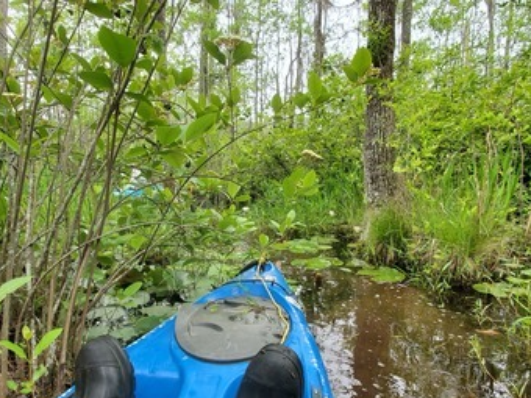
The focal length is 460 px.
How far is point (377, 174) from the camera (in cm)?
423.6
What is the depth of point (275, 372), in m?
1.337
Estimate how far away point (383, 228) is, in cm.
380.4
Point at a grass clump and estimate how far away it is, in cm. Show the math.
Position in the image: (452, 223)
Opposite edges: (389, 262), (519, 180)
Size in pixels = √((519 − 389)² + (262 − 180)²) = 154 px
Physical size ≈ 105.0 cm
Depth = focal length × physical size / size in pixels = 460 × 105.0 / 154 = 313.6 cm
